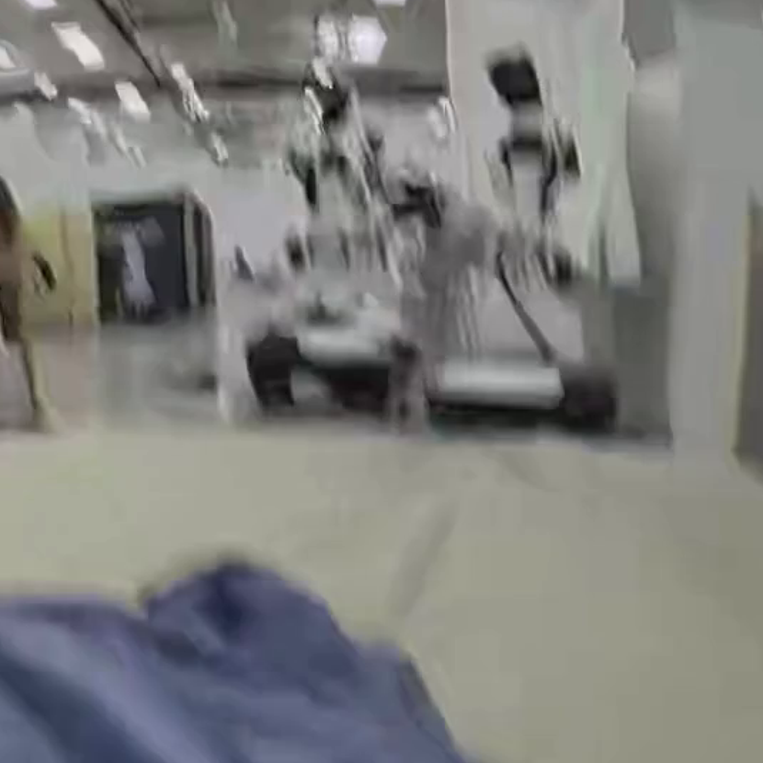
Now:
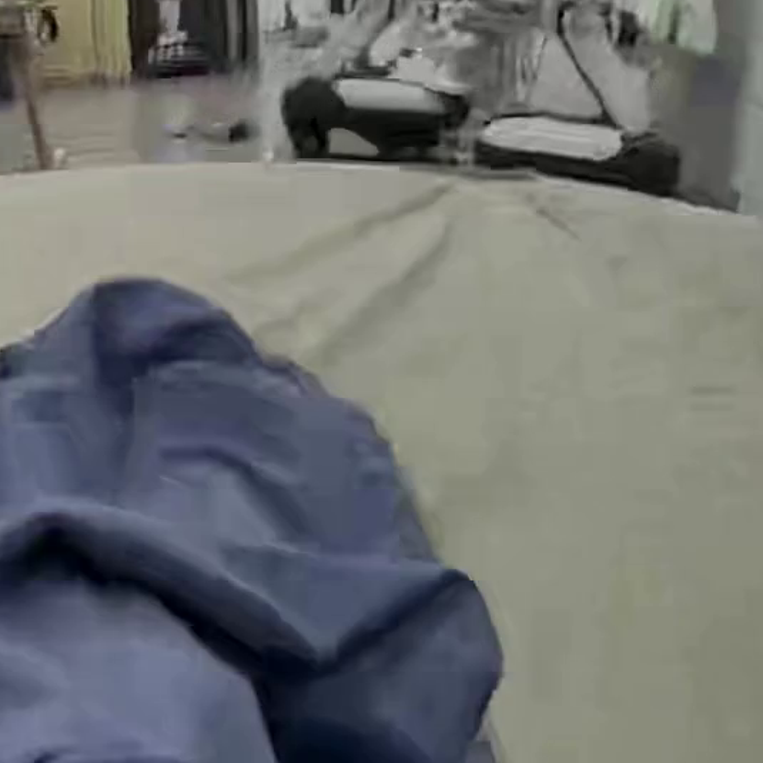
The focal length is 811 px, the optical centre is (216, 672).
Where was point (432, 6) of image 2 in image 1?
[382, 255]
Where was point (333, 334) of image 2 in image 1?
[381, 601]
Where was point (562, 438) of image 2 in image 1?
[572, 679]
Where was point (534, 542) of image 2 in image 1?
[567, 760]
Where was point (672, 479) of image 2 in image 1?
[657, 702]
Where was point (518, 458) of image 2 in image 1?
[543, 697]
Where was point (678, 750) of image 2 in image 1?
out of view
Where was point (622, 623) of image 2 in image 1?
out of view
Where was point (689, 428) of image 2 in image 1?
[664, 660]
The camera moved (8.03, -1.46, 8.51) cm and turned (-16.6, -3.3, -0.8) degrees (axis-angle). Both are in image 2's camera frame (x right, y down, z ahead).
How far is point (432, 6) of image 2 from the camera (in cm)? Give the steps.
Match in image 1: (382, 255)
Lens distortion: too large to triangulate
Depth by eye ≈ 260.2 cm
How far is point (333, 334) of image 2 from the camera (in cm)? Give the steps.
Match in image 1: (381, 601)
Lens distortion: too large to triangulate
Depth by eye ≈ 41.8 cm
